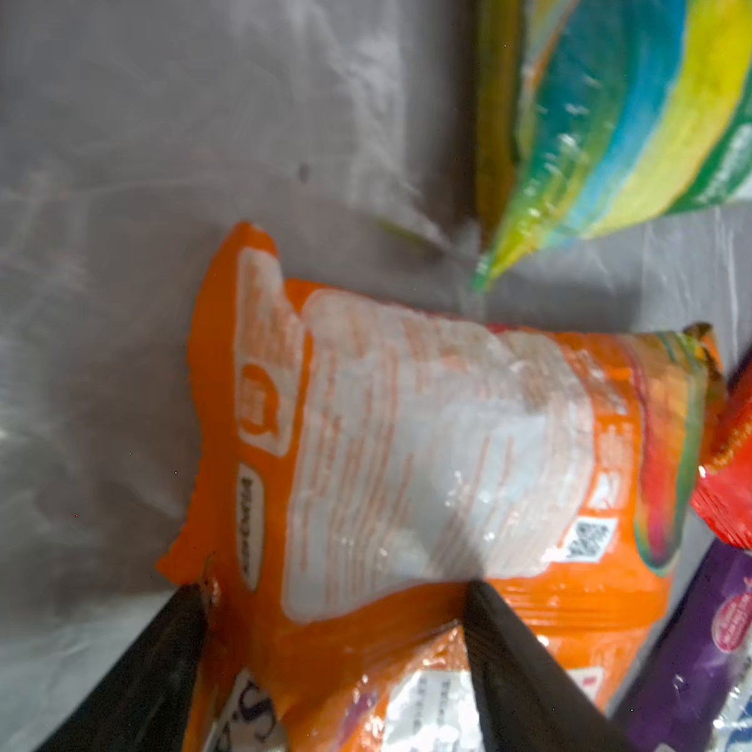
Operator: Along the tool's pointing axis, how far past the tip is the purple packet at (728, 680), in cm?
Robot: 4.9 cm.
Operator: To aim at the purple packet at (728, 680), where should the TCP go, across and up or down, in cm?
Robot: 18.2 cm to the right; 11.8 cm down.
